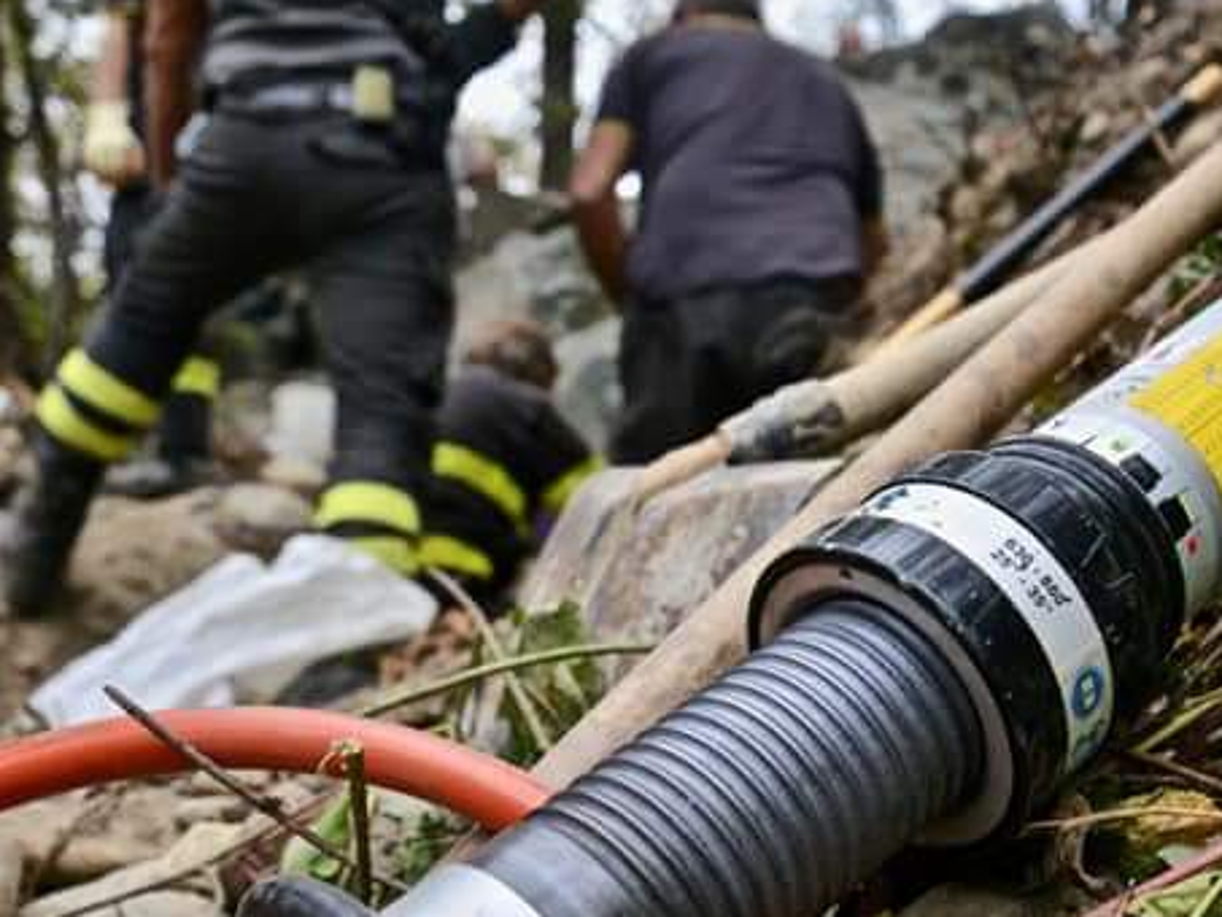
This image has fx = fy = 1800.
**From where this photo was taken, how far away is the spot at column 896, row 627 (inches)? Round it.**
29 inches

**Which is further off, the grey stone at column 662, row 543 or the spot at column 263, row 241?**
The spot at column 263, row 241

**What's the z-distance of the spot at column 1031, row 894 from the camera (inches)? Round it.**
32 inches

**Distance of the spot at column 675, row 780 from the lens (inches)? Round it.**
27 inches

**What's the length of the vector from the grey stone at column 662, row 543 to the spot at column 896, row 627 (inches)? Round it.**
18 inches

